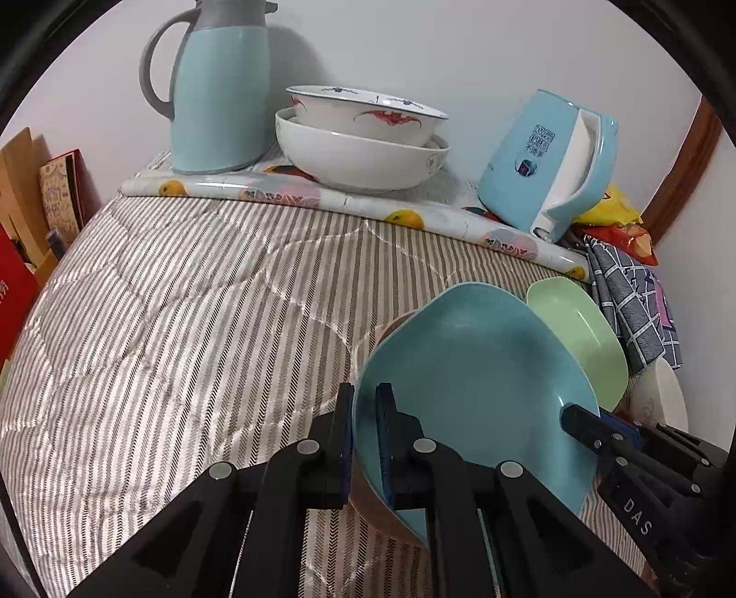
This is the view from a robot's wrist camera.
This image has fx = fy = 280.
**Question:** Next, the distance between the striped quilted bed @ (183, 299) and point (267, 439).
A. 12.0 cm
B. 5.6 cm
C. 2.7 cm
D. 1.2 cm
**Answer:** A

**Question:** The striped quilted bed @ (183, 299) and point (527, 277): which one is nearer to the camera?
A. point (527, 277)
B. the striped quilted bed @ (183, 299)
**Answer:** B

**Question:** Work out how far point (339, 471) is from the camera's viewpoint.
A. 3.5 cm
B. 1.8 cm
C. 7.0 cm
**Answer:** C

